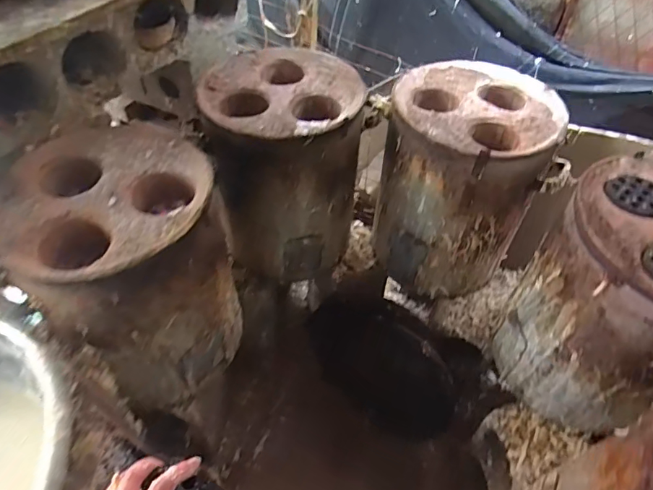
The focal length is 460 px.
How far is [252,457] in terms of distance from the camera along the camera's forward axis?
1.28 meters

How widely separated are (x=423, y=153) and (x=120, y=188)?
0.58 metres

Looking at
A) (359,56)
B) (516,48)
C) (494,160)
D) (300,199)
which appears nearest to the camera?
(494,160)

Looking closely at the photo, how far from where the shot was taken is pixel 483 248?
1080mm

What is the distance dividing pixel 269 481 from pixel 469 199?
92.3 centimetres

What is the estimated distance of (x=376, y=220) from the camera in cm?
125.9

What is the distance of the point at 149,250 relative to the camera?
2.275 ft

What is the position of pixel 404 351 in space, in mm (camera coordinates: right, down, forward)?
(223, 303, 1299)

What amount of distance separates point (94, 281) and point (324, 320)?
2.469ft

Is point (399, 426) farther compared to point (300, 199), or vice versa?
point (399, 426)

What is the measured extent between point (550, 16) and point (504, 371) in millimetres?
1233

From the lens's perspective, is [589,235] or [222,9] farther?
[222,9]

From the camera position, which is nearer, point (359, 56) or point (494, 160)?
point (494, 160)

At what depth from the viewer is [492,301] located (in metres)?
1.22

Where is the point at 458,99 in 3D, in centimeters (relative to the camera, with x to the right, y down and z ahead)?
(30.4, -33.5, 105.1)

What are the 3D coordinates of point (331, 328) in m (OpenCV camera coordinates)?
(0.016, 0.240, 1.312)

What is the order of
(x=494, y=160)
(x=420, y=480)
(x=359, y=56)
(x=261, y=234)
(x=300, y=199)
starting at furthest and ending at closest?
(x=359, y=56) → (x=420, y=480) → (x=261, y=234) → (x=300, y=199) → (x=494, y=160)

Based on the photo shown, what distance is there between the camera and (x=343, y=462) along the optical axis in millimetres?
1269

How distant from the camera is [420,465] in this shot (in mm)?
1254

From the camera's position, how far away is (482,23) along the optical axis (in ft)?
4.96

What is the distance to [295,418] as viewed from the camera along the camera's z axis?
133.2 cm

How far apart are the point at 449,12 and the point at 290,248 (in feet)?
3.36

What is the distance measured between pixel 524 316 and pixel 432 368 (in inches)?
15.84
